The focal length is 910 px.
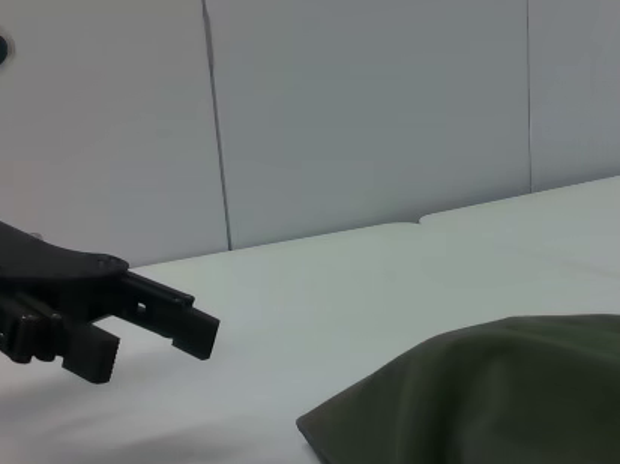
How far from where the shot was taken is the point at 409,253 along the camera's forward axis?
2.772 feet

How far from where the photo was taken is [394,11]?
954 mm

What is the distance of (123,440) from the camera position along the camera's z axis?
49.8cm

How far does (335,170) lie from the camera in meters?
0.959

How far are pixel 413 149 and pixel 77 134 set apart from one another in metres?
0.363

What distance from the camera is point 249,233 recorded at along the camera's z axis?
36.37 inches

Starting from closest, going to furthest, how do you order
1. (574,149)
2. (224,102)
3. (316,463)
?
(316,463) < (224,102) < (574,149)

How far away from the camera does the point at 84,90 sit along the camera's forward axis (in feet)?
2.719

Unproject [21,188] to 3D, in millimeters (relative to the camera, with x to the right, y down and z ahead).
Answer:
(-252, -38, 817)

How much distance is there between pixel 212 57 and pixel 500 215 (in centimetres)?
34.7

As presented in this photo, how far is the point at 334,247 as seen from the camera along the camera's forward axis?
898mm

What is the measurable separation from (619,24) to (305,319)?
0.649m

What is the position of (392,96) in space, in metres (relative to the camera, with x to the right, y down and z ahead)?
(0.089, -0.145, 0.973)

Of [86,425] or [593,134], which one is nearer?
[86,425]

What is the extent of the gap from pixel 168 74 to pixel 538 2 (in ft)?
1.463

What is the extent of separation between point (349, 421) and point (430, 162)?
58.0 cm

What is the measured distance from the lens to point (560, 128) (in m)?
1.088

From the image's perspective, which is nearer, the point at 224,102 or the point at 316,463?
the point at 316,463

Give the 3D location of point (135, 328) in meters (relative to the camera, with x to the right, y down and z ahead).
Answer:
(-0.130, 0.072, 0.689)

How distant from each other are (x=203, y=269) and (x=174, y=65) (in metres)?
0.193

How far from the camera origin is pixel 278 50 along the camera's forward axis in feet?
2.969

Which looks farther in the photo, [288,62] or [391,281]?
[288,62]

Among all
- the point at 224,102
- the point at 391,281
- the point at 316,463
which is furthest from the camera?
the point at 224,102
